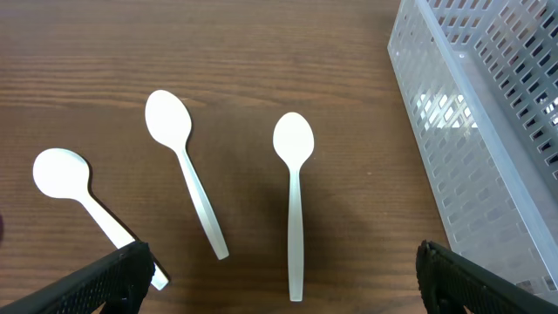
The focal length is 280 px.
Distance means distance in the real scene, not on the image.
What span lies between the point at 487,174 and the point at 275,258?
0.483 ft

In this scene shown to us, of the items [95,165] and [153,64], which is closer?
[95,165]

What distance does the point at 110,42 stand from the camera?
333 millimetres

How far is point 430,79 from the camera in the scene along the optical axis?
23.5cm

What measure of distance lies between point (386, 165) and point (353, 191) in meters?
0.04

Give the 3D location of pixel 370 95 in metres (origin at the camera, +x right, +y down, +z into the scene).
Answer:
(0.095, -0.066, 0.300)

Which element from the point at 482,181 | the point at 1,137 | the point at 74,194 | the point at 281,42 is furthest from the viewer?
the point at 281,42

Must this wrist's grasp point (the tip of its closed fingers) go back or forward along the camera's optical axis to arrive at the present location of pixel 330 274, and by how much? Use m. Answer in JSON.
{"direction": "forward", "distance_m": 0.106}

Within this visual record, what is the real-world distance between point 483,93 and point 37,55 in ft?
1.63

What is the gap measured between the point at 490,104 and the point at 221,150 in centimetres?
28.3

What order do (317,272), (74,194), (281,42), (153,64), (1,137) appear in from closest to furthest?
(317,272)
(74,194)
(1,137)
(153,64)
(281,42)

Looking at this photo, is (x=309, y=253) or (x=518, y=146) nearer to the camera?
(x=309, y=253)

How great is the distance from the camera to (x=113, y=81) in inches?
11.72

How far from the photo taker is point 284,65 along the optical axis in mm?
320

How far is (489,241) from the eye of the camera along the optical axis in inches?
6.73

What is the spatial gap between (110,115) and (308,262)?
22.9 cm

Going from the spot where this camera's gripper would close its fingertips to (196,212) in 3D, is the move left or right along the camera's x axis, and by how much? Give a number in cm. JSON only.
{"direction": "left", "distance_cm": 6.5}

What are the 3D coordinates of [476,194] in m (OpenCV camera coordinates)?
(0.126, 0.023, 0.181)

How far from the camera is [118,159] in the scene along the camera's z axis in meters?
0.24

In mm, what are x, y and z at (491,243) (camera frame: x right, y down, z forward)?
(127, 52, 169)

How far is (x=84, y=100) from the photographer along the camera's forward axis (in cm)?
28.1

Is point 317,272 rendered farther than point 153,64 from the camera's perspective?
No

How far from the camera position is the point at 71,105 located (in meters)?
0.28

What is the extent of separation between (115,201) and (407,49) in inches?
11.80

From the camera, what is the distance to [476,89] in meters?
0.31

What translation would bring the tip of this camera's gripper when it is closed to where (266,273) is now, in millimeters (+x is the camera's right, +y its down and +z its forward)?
(-9, 48, 104)

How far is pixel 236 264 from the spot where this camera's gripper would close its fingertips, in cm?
11.9
